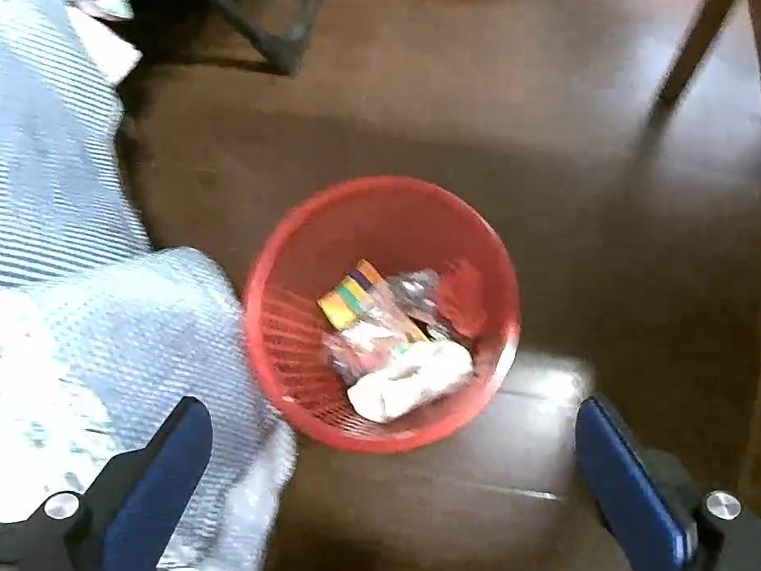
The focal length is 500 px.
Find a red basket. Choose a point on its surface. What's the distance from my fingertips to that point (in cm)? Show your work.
Where the fingertips would meet: pixel (400, 405), depth ≈ 12.9 cm
Red basket: pixel (400, 224), depth ≈ 43.9 cm
Ahead = object depth − fingertip depth = 43.9 − 12.9 = 31.0 cm
Right of the fingertips ≈ 0.2 cm
Down from the fingertips ≈ -7.4 cm
Distance = √(ahead² + right² + down²) = √(31.0² + 0.2² + (-7.4)²) = 31.9 cm
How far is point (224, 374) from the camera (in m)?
0.351
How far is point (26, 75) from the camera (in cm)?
36.2
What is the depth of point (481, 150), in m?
0.578
